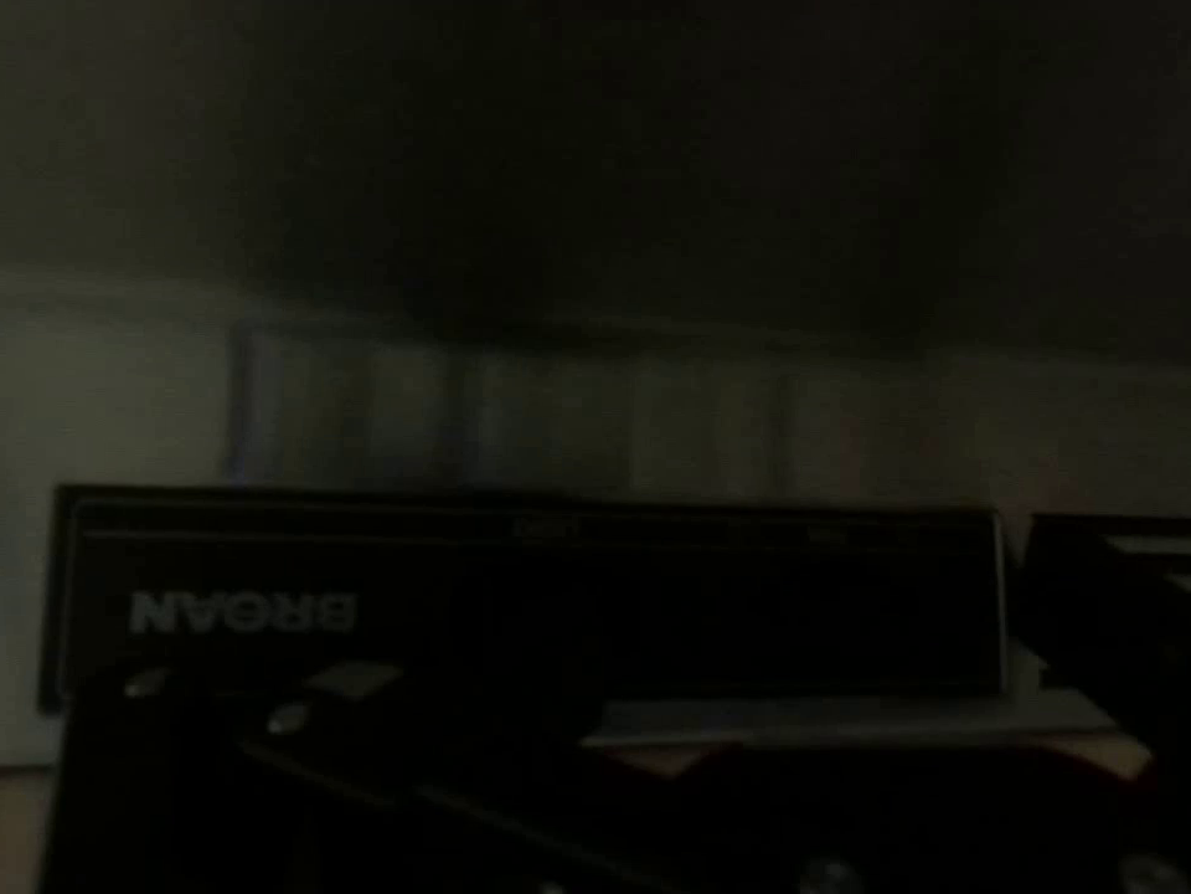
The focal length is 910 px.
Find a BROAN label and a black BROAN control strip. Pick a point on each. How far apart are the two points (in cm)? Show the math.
BROAN label: pixel (169, 610), depth ≈ 12.3 cm
Black BROAN control strip: pixel (753, 604), depth ≈ 14.3 cm
Offset across the image ≈ 8.2 cm
Depth offset = 14.3 − 12.3 = 2.0 cm
Straight-line distance = √(offset across the image² + depth offset²) = √(8.2² + 2.0²) = 8.4 cm
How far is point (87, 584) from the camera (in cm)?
12.1
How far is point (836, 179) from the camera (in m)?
0.11
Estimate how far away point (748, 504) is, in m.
0.14
